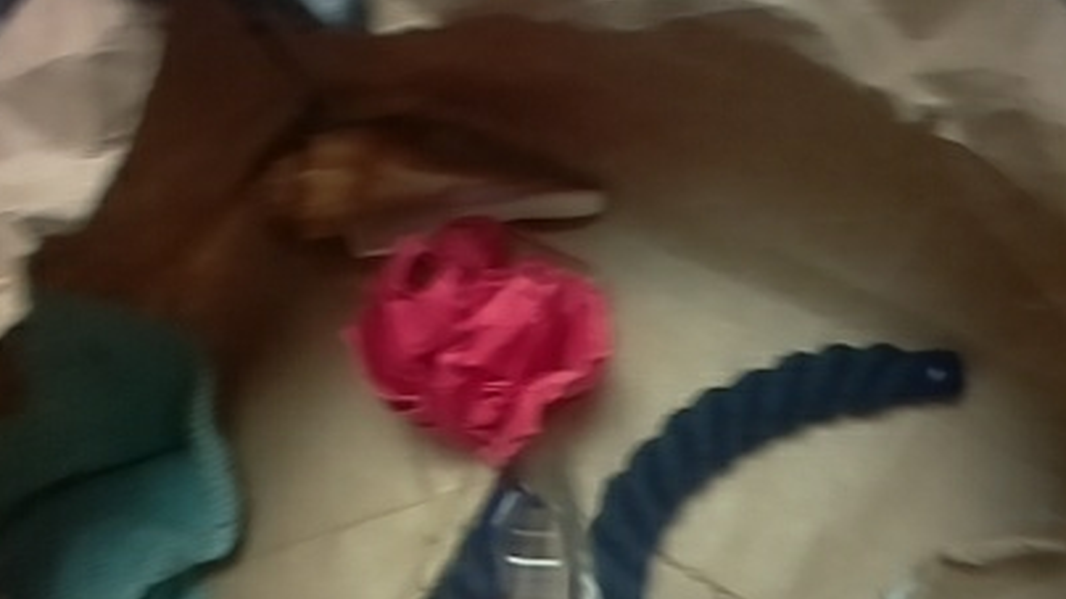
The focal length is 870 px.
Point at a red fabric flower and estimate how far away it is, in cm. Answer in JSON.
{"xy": [470, 339], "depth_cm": 18.0}
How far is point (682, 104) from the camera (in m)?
0.20
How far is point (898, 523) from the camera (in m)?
0.20
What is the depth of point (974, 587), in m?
0.20
